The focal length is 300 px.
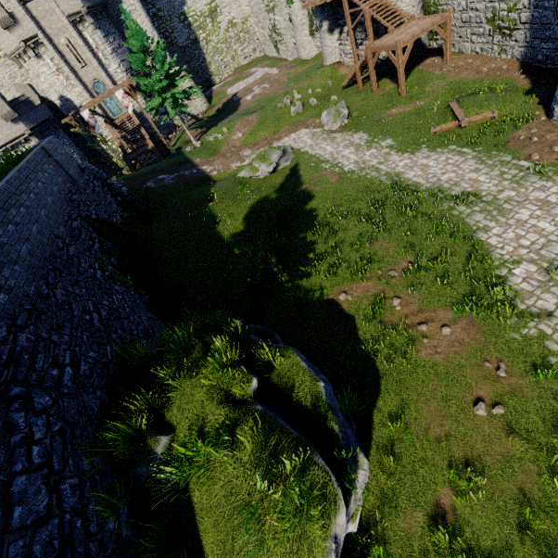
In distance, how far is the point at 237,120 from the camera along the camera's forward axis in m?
30.3

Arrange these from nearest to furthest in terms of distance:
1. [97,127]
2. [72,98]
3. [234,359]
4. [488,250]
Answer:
[234,359], [488,250], [97,127], [72,98]

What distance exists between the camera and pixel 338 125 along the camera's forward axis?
21510mm

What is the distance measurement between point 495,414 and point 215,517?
22.1ft

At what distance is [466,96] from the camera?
1694cm

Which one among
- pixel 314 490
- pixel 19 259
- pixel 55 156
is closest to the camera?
pixel 314 490

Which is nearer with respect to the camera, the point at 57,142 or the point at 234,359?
the point at 234,359

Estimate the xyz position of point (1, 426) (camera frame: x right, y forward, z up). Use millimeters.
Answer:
(-4841, 5254, -2581)

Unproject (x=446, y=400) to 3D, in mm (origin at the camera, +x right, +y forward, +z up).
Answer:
(4427, 7749, -3217)

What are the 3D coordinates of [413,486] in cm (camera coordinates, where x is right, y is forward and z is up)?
(317, 688, -485)

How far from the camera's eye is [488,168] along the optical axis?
12.9 meters

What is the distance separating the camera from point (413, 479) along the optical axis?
696 centimetres

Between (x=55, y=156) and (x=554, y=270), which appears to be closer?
(x=554, y=270)

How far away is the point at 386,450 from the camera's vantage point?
757 centimetres

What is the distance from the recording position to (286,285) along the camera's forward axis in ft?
42.7

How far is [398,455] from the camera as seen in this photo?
7.39m

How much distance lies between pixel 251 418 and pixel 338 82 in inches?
1233

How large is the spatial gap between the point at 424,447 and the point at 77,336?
9451mm

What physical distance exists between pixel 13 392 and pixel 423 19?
28154 millimetres

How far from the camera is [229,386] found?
6.30 metres

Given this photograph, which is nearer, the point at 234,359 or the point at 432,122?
the point at 234,359

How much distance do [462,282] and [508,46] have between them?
17257mm

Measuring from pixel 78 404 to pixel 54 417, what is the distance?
59 cm
